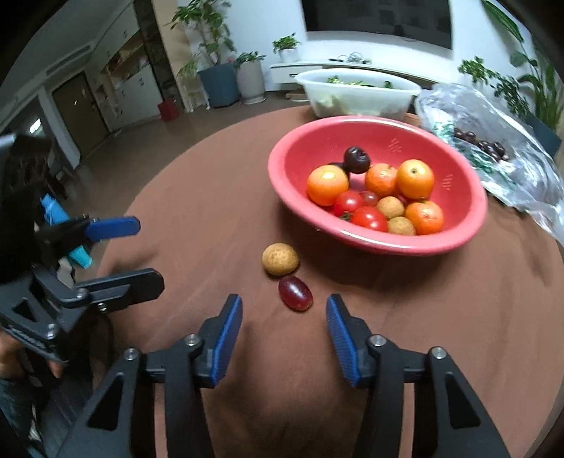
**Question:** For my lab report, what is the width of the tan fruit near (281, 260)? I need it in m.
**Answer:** 0.026 m

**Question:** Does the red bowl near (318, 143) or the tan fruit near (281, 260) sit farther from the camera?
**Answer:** The red bowl

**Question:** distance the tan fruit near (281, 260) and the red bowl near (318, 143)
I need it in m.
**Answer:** 0.139 m

